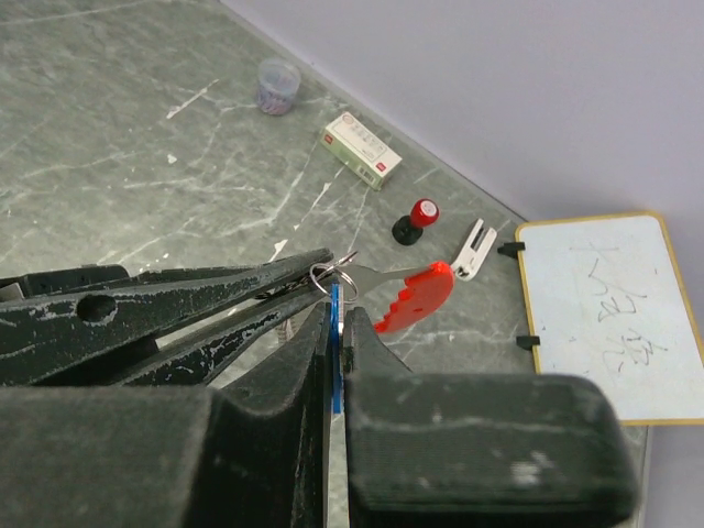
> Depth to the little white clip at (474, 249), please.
63.7 centimetres
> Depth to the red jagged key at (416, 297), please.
22.7 centimetres
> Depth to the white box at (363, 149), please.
62.2 centimetres
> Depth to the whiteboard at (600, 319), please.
60.0 centimetres
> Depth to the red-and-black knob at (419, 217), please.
57.2 centimetres
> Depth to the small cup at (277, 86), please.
59.8 centimetres
